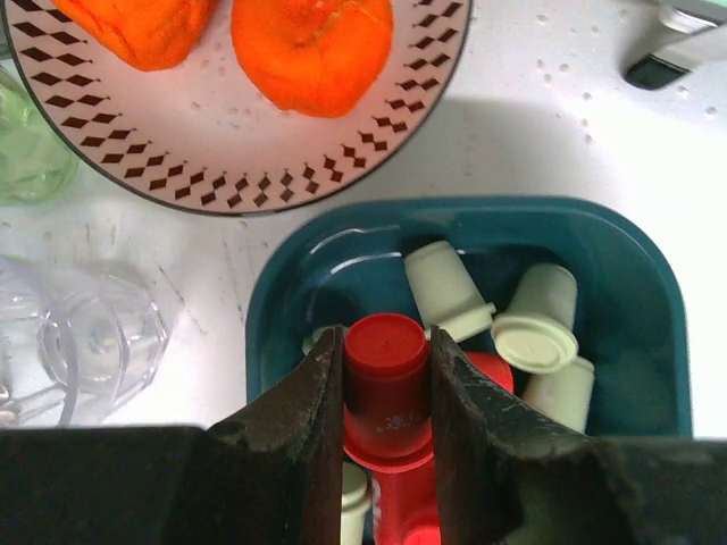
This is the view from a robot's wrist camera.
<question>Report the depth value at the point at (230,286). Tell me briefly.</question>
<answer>The depth is 22.9cm.</answer>
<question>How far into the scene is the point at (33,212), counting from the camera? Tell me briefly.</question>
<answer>It's roughly 22.8cm from the lens.</answer>
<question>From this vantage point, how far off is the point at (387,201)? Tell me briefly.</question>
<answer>About 16.5cm from the camera.</answer>
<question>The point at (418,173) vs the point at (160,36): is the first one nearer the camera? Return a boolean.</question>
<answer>false</answer>
